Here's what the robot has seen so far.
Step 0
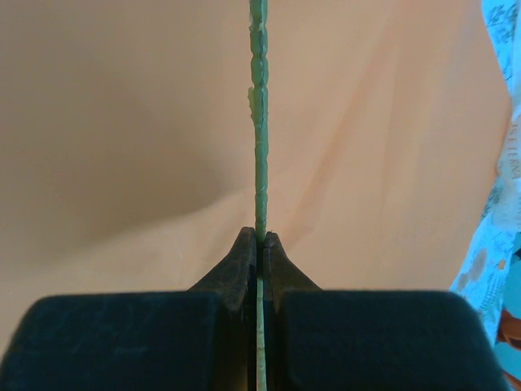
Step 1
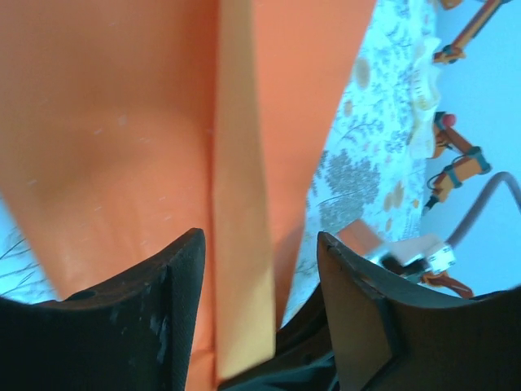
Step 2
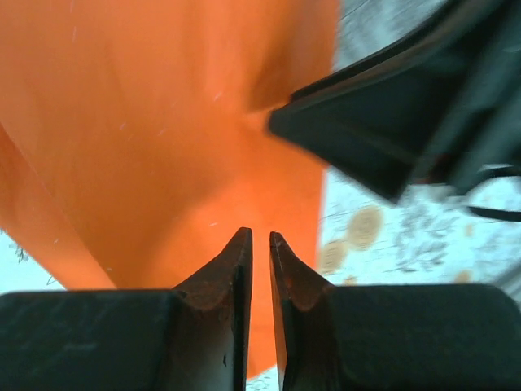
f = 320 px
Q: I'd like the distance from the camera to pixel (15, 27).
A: 13.5 cm
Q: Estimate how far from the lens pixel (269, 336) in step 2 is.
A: 23.3 cm
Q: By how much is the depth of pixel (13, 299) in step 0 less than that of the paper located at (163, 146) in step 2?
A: 5.2 cm
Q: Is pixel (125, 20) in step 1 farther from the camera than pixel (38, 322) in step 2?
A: Yes
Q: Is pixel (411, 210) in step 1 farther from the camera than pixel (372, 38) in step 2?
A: Yes
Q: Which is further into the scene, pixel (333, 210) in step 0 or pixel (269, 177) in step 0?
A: Pixel (333, 210) in step 0
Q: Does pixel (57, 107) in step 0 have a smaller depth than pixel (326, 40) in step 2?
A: Yes
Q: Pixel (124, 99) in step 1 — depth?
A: 19.3 cm
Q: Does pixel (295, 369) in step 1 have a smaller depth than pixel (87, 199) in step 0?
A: No
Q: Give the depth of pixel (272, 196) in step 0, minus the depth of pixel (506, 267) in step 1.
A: -40.2 cm
